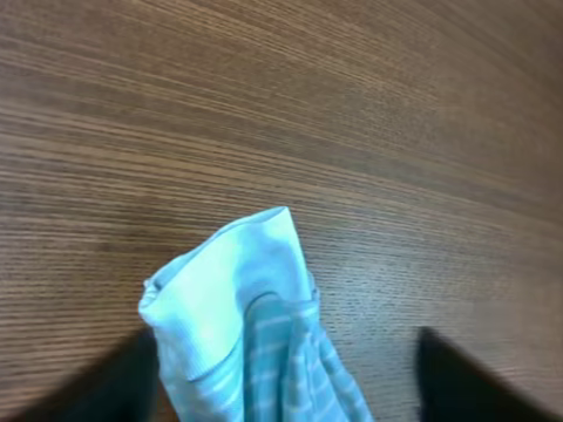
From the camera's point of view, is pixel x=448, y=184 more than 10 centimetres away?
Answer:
yes
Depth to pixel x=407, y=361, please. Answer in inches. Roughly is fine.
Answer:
Somewhere near 8 inches.
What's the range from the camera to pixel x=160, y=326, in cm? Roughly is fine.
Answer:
Around 12 centimetres.
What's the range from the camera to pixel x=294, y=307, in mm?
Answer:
Somewhere near 139 millimetres.
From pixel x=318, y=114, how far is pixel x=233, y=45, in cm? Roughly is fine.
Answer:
Just about 6 centimetres.
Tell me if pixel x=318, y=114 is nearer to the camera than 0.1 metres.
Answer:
no
